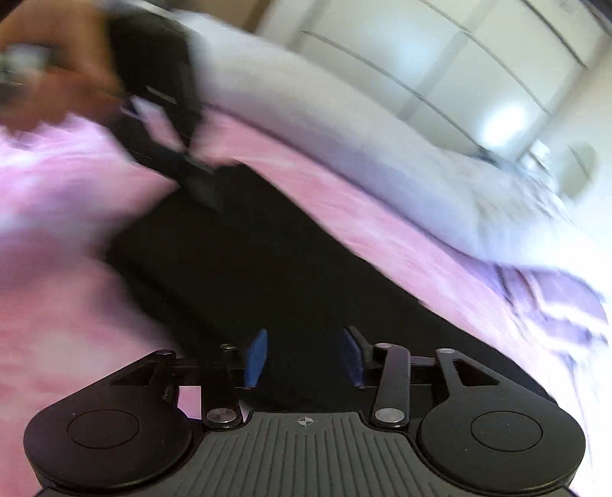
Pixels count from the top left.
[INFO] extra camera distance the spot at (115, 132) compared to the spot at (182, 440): 11.3 cm
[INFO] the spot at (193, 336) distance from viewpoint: 20.3 cm
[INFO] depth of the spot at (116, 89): 13.2 cm
